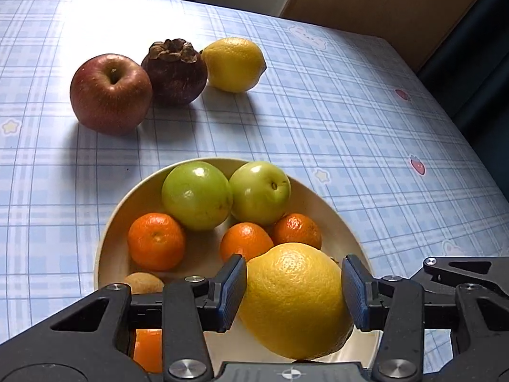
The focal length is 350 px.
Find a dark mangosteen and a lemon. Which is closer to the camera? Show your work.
Dark mangosteen: at (174, 71), depth ≈ 27.0 cm
Lemon: at (235, 64), depth ≈ 32.0 cm
Comparison: 27.0 < 32.0
Answer: dark mangosteen
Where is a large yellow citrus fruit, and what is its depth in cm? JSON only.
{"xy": [297, 302], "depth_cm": 13.7}
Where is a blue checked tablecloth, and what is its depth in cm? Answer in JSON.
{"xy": [14, 142], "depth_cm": 20.8}
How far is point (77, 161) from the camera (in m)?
0.229
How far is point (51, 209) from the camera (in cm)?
19.9
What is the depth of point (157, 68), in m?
0.267
